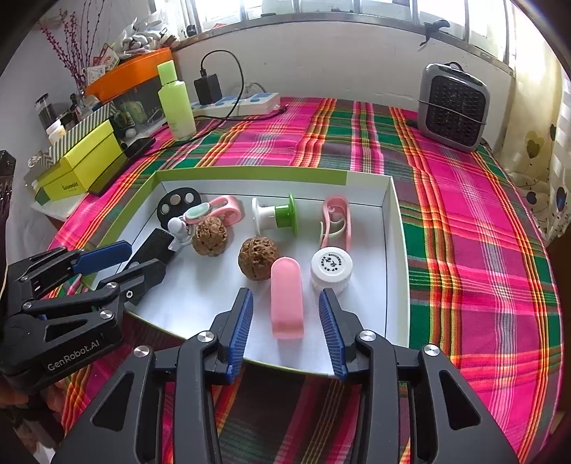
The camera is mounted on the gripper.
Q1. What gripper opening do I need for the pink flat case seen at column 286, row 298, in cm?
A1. That'd be about 1.8 centimeters.

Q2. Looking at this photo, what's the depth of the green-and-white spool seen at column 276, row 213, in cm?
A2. Its depth is about 15.7 centimeters.

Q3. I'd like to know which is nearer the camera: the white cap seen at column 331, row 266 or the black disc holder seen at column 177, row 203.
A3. Closer: the white cap

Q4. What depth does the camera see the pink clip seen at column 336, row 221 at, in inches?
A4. Somewhere near 6.3 inches.

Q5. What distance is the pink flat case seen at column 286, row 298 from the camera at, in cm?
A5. Looks like 11.9 centimeters.

